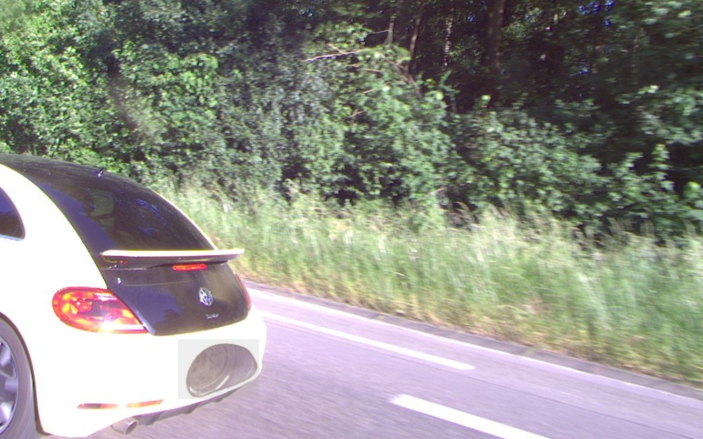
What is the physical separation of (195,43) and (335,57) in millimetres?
3152

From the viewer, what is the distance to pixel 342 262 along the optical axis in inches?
351

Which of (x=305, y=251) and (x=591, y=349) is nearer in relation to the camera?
(x=591, y=349)

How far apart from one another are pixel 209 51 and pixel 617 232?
8607 mm

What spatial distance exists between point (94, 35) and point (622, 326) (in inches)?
524

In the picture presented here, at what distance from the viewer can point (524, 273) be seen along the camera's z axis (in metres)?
8.81

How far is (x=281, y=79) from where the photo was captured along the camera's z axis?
40.9 ft

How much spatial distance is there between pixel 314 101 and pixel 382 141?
6.32ft

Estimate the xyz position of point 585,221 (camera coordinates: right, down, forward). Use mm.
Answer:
(3877, 3, 10722)

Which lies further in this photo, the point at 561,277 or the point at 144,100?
the point at 144,100

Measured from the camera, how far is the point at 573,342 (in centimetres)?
745

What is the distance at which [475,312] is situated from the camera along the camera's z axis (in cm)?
791

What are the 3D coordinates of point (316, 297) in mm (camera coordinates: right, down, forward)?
(-521, 1065, 8601)

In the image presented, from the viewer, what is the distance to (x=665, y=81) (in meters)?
11.0

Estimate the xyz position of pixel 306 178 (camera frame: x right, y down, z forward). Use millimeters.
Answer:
(-959, -817, 12317)

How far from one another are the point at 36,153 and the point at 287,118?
7.55 metres

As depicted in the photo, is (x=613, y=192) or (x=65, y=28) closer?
(x=613, y=192)

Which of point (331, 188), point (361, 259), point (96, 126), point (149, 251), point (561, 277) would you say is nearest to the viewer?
point (149, 251)

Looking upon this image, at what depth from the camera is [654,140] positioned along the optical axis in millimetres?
10302

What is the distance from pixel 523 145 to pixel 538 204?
103 cm

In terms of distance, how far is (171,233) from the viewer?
9.44 feet

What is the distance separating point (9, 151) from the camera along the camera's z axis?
1628 cm

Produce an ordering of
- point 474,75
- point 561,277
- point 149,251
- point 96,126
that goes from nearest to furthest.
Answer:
point 149,251
point 561,277
point 96,126
point 474,75
